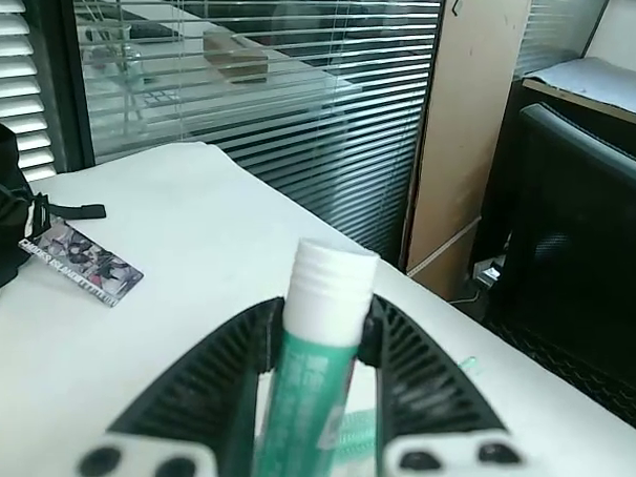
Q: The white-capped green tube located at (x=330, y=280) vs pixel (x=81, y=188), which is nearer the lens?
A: the white-capped green tube located at (x=330, y=280)
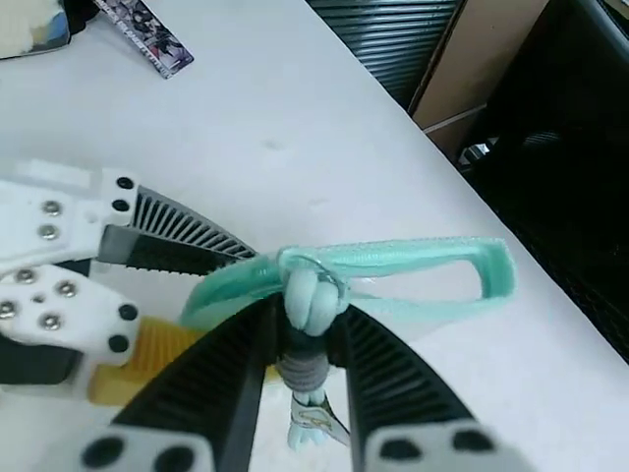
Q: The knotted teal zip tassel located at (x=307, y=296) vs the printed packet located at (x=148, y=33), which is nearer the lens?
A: the knotted teal zip tassel
